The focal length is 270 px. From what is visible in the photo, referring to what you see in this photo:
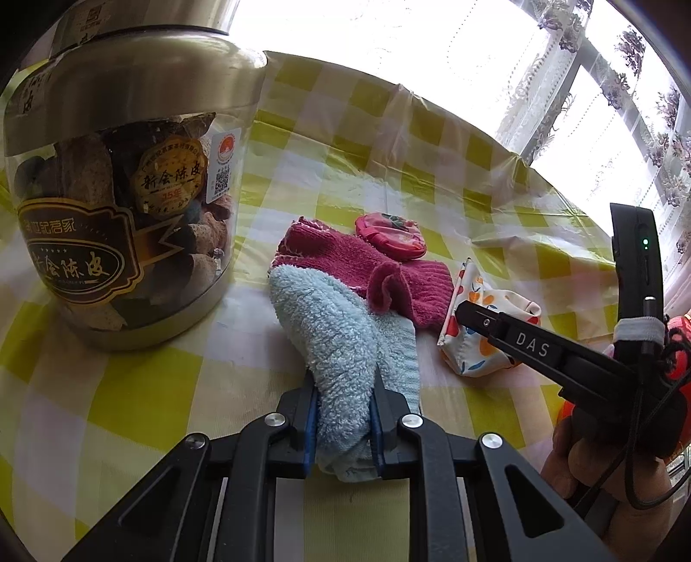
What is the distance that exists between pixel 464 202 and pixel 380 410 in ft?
1.29

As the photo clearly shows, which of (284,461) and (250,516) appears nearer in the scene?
(250,516)

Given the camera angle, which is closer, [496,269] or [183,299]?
[183,299]

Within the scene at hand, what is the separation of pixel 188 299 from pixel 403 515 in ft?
0.51

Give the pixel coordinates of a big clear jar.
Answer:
(121, 208)

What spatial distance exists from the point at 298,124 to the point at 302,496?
38.6 cm

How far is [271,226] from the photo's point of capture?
223 millimetres

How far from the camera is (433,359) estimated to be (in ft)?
0.58

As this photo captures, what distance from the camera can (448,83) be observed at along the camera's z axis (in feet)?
1.07

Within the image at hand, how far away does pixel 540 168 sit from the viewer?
1.481 feet

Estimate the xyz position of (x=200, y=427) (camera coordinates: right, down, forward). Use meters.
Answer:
(-0.066, 0.061, 0.101)

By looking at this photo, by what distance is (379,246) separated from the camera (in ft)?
0.74

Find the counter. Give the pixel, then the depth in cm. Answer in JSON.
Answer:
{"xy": [130, 389], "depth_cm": 9.7}

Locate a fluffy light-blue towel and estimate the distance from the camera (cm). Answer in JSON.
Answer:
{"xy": [328, 337], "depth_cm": 10.0}

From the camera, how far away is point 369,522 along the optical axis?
0.09 metres

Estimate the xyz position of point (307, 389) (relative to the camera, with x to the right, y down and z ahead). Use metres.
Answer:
(-0.012, 0.034, 0.094)

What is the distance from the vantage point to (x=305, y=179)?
290 millimetres

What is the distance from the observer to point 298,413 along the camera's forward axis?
8.2 centimetres

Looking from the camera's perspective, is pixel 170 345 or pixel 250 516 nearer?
pixel 250 516

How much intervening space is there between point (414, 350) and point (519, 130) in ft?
1.75
